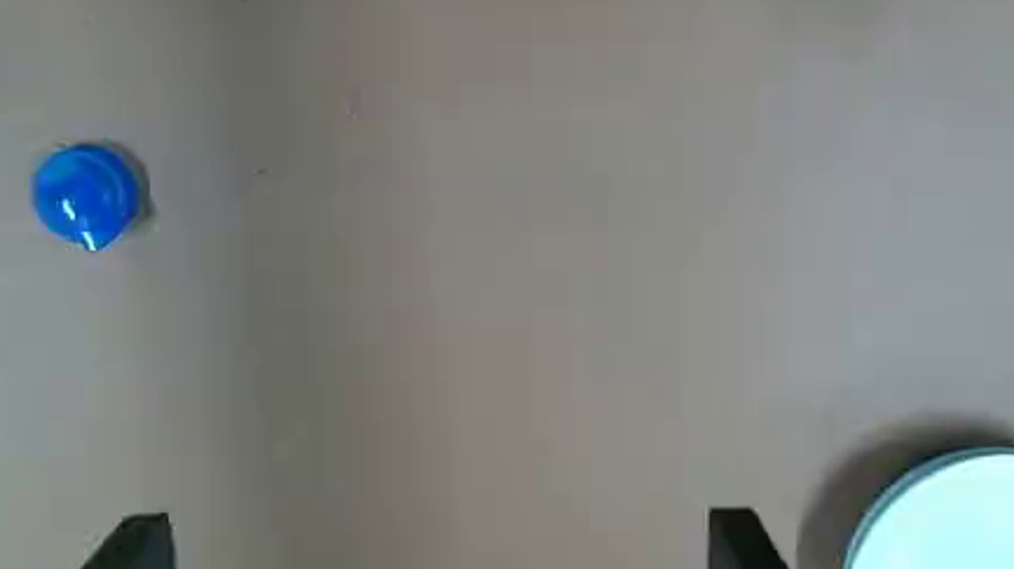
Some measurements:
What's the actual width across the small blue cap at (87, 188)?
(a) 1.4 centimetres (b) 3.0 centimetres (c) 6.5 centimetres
(c)
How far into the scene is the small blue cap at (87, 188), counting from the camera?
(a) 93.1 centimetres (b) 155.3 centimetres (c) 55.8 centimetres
(c)
